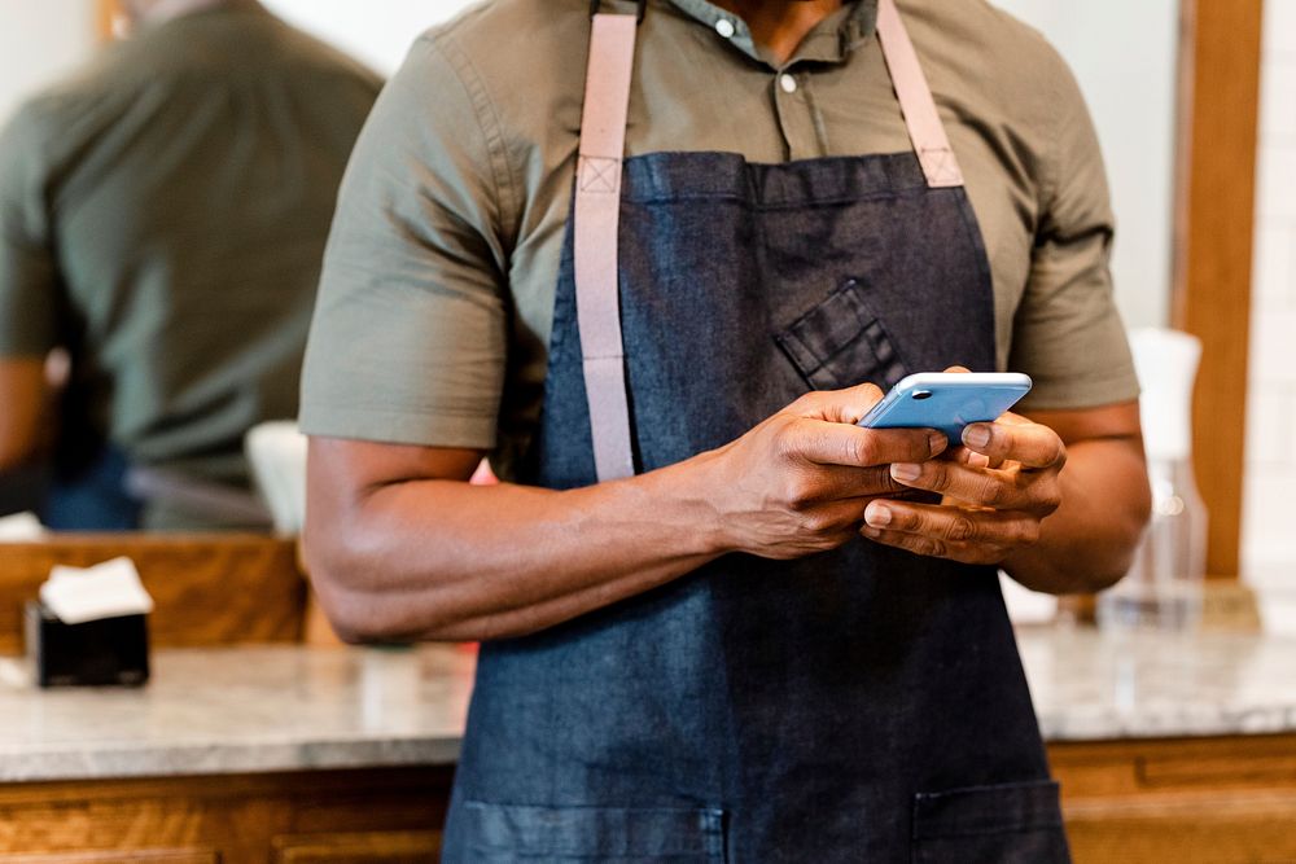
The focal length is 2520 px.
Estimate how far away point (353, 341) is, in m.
1.68
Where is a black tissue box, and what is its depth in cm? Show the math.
Position in the image: (87, 649)
Opposite edges: (27, 643), (148, 657)
Span in pixels = √((148 - 27)² + (657 - 643)²) = 122 px
True span ≈ 10.3 cm
Depth = focal length × true span / span in pixels = 2520 × 10.3 / 122 = 212.8 cm
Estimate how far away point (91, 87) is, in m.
2.25
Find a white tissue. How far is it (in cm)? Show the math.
Position in the image: (95, 592)
Opposite edges: (40, 595), (148, 592)
Span in pixels = √((148 - 40)² + (595 - 592)²) = 108 px
True span ≈ 9.2 cm
Depth = focal length × true span / span in pixels = 2520 × 9.2 / 108 = 214.7 cm
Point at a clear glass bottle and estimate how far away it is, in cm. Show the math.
Position in the image: (1173, 496)
Opposite edges: (1157, 628), (1170, 330)
Span in pixels = √((1170 - 1157)² + (628 - 330)²) = 298 px
True span ≈ 29.4 cm
Depth = focal length × true span / span in pixels = 2520 × 29.4 / 298 = 248.6 cm
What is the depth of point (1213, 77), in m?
2.58
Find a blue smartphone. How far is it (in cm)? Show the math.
Position in the image: (948, 400)
Opposite edges: (859, 421), (1029, 386)
Span in pixels = √((1029 - 859)² + (421 - 386)²) = 174 px
True span ≈ 10.1 cm
Depth = focal length × true span / span in pixels = 2520 × 10.1 / 174 = 146.3 cm
